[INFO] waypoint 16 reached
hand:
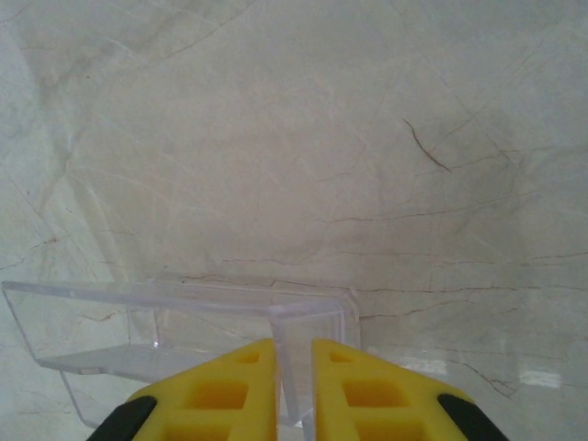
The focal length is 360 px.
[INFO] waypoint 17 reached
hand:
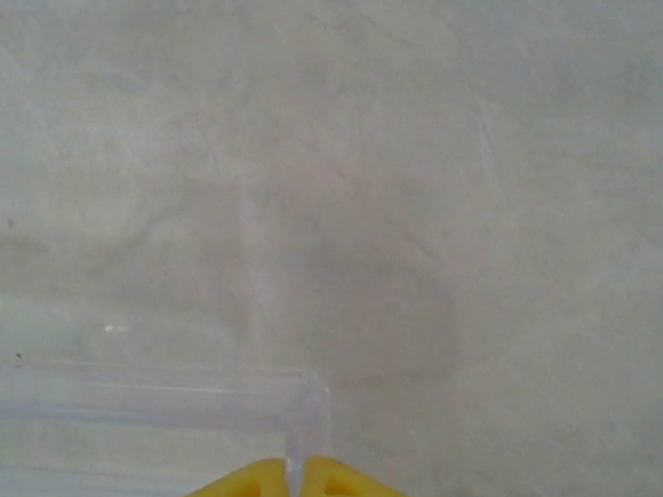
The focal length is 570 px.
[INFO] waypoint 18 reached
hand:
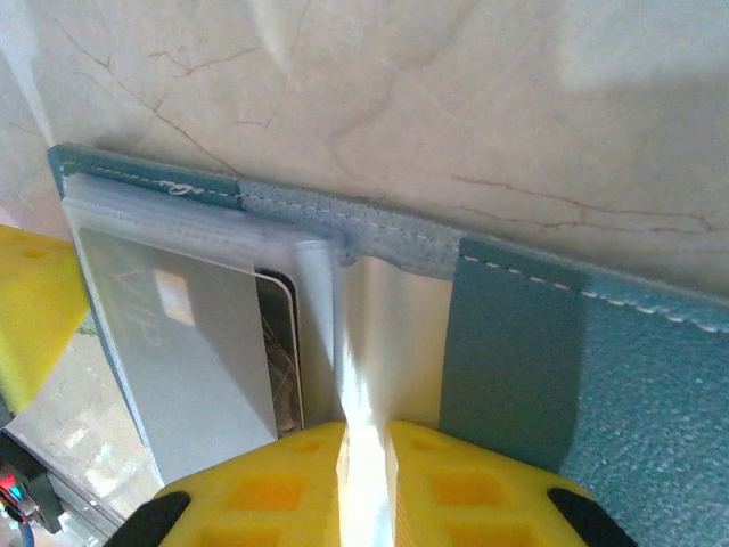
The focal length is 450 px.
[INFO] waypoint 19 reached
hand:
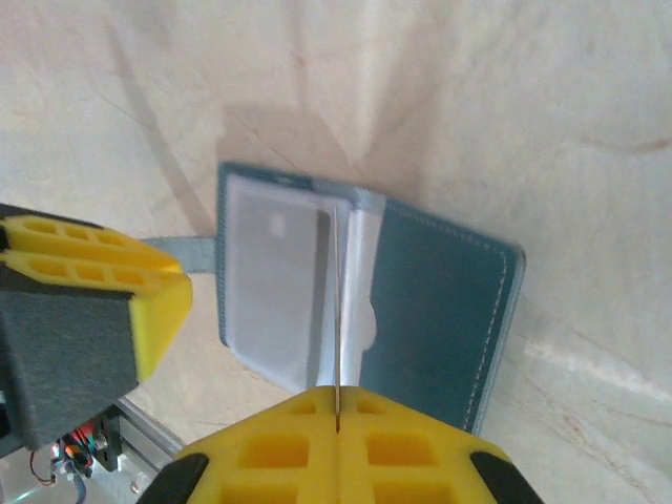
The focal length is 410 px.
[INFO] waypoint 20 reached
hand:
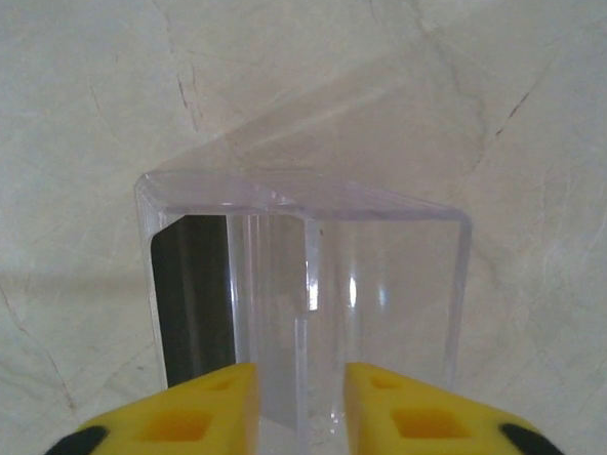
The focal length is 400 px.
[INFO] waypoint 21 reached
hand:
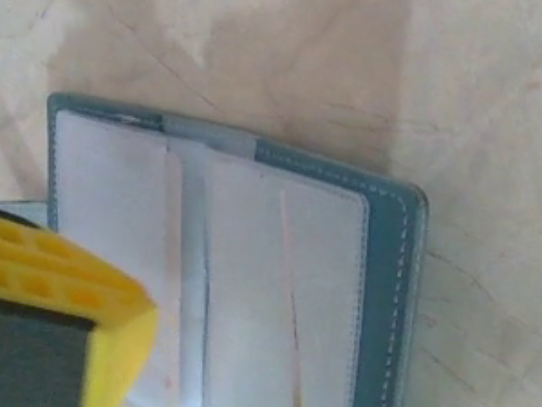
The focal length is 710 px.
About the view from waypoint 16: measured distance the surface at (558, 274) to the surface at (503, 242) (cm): 1.8
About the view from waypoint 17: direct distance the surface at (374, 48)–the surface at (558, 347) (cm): 10.1
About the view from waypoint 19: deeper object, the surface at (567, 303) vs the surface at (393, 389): surface at (393, 389)
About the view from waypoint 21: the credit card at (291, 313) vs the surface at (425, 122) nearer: surface at (425, 122)
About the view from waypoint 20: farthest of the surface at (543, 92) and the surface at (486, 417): surface at (543, 92)
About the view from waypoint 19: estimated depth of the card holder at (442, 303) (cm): 14.8
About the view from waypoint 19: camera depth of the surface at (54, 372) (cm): 12.1
